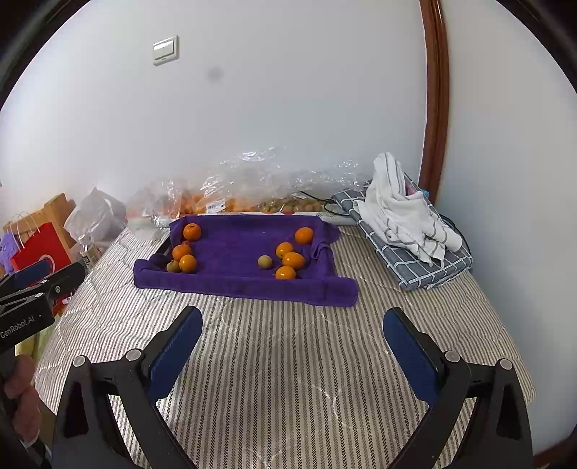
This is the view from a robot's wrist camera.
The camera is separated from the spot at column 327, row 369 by 10 inches.
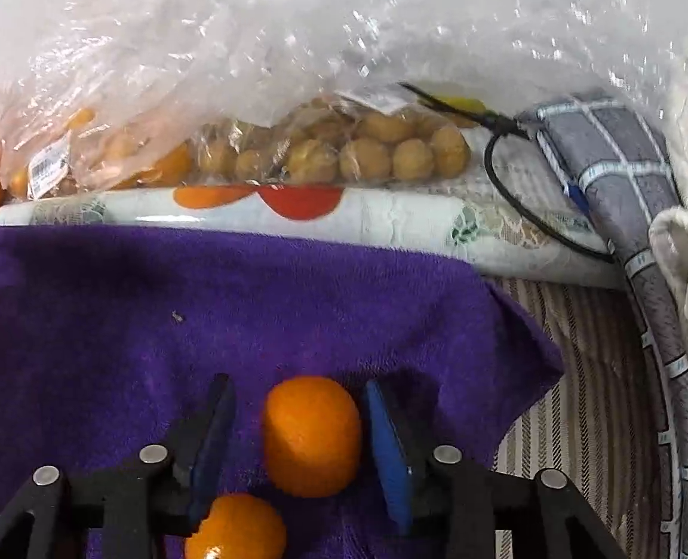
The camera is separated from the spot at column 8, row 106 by 7 inches.
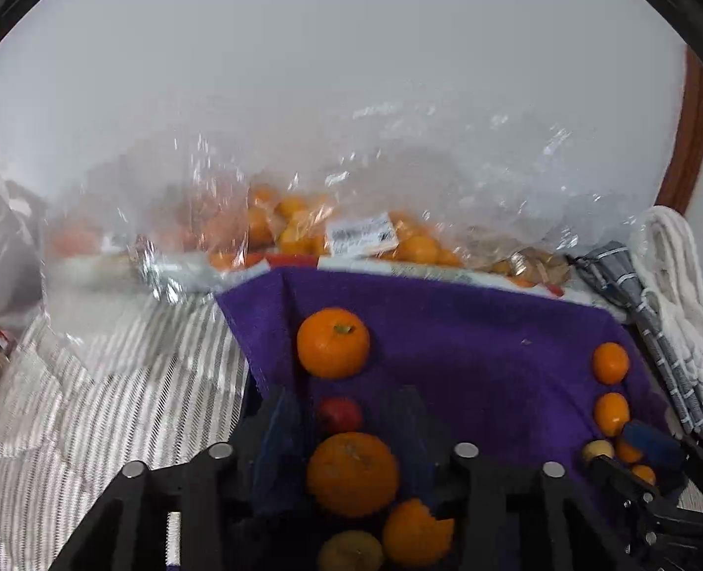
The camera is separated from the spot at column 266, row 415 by 4 inches.
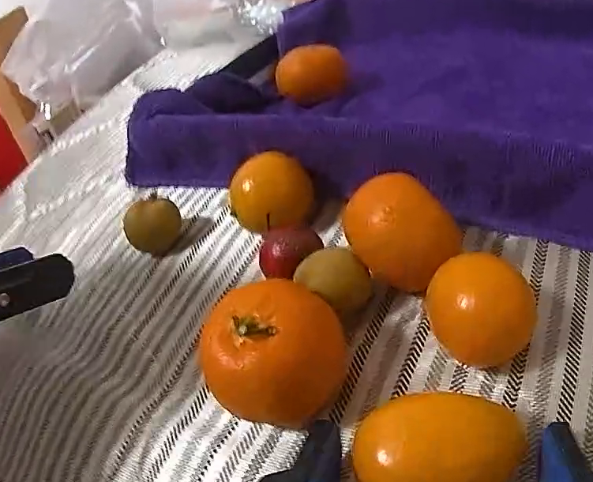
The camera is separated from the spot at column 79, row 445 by 6 inches.
